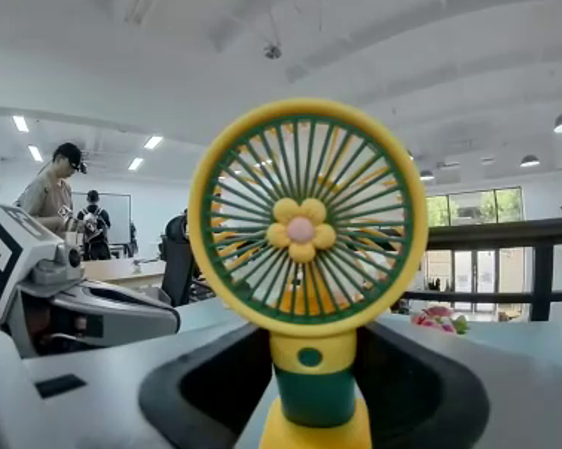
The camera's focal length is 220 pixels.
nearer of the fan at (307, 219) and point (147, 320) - The fan at (307, 219).
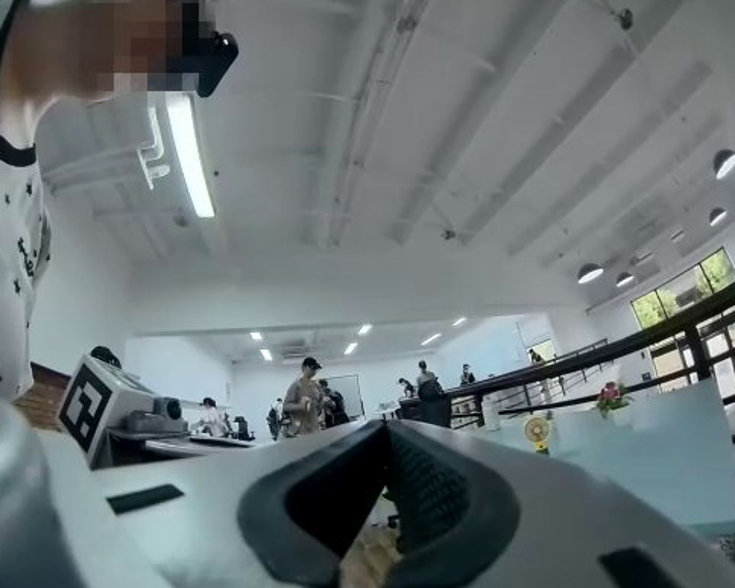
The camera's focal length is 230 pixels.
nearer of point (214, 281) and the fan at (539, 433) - The fan at (539, 433).
